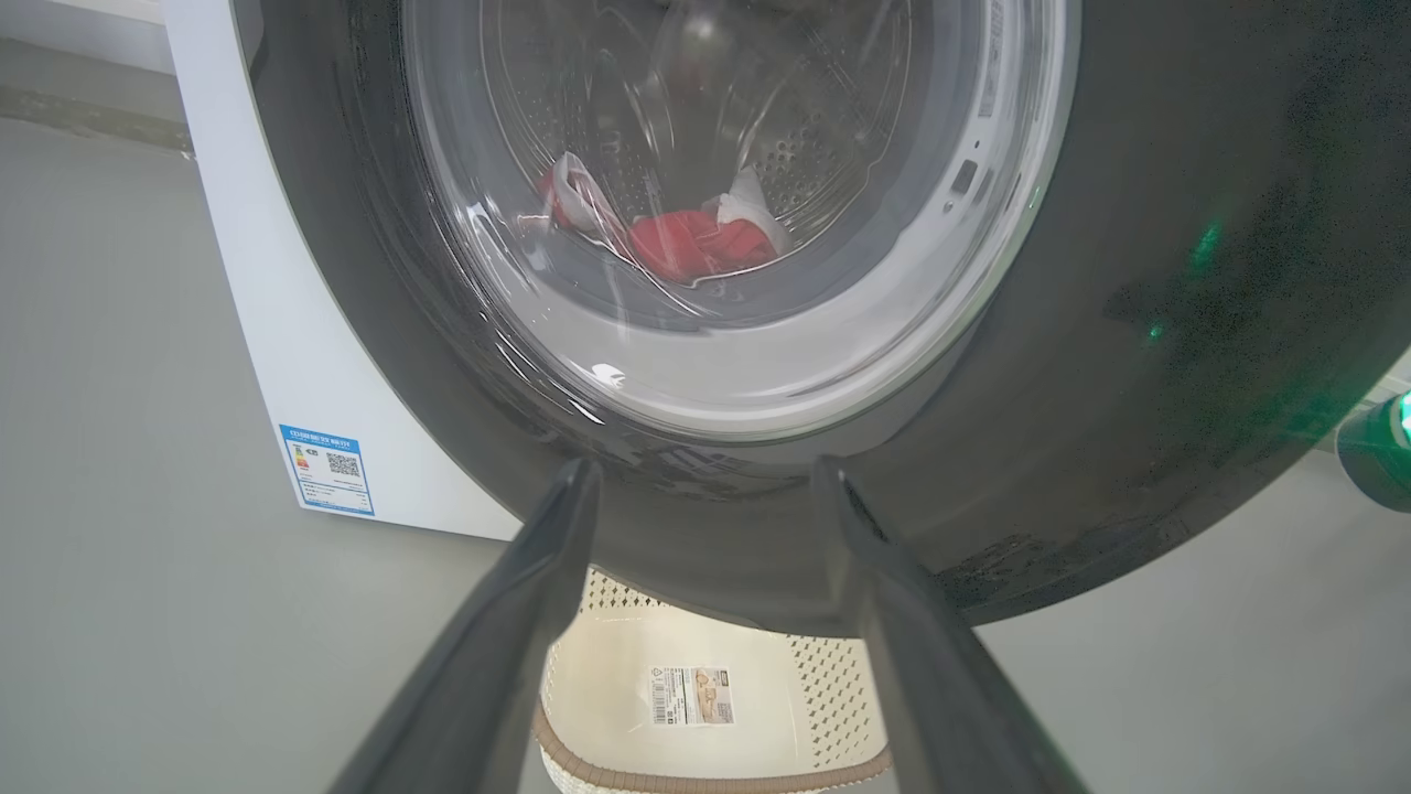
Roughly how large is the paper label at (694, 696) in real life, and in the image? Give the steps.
True size ≈ 7.9 cm
Edges: (650, 696), (731, 696)
Size in the image = 731 − 650 = 81 px
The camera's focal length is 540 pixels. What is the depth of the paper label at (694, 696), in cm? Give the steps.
Depth = focal length × true size / size in the image = 540 × 7.9 / 81 = 52.7 cm
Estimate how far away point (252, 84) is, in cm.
27.6
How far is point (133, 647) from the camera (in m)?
0.440
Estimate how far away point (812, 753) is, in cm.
48.3
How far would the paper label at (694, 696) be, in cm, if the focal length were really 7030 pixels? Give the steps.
Depth = focal length × true size / size in the image = 7030 × 7.9 / 81 = 685.6 cm
